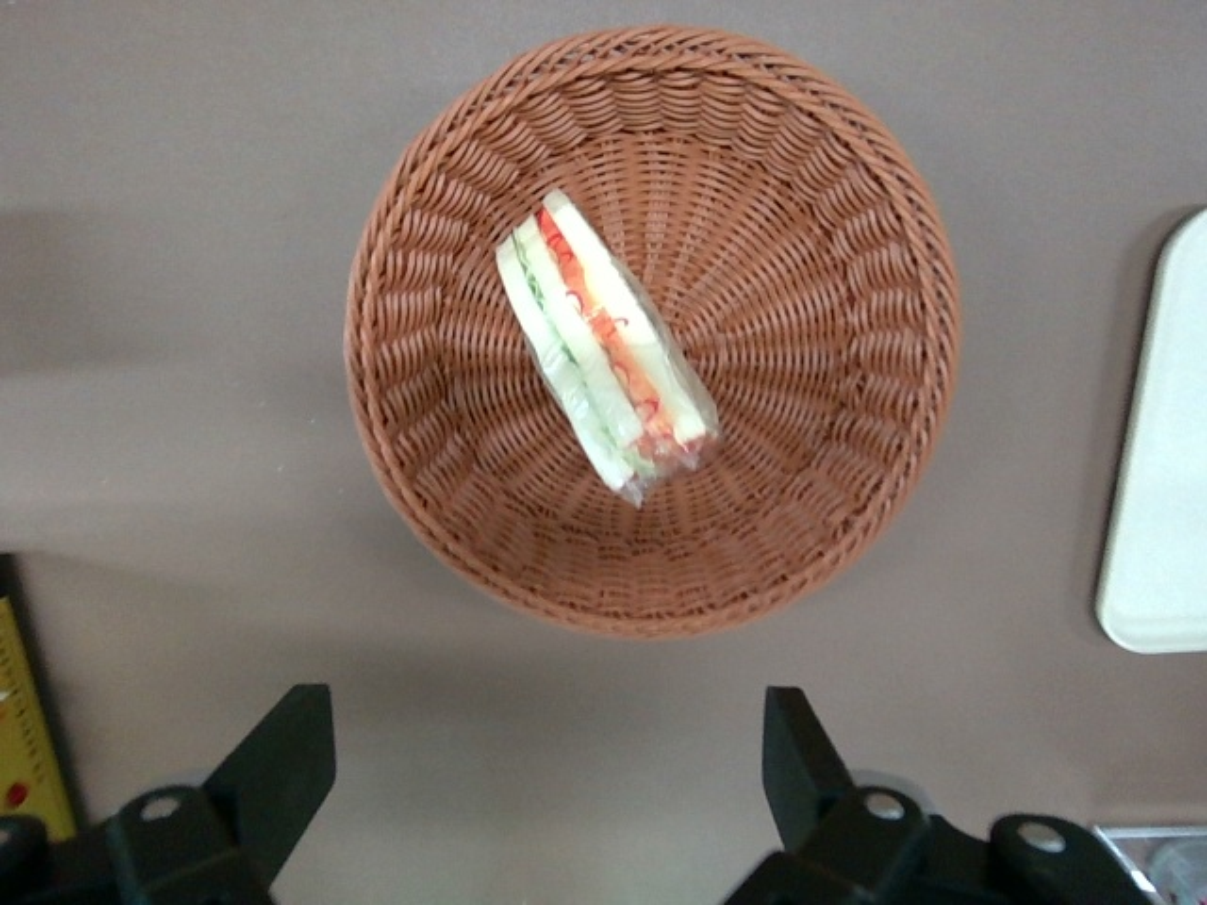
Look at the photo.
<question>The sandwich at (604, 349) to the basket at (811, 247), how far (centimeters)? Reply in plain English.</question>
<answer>The direct distance between the sandwich and the basket works out to 14.2 cm.</answer>
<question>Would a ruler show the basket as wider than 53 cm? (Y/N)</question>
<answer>N</answer>
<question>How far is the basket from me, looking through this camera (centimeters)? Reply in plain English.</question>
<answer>The range from the camera to the basket is 37.1 cm.</answer>
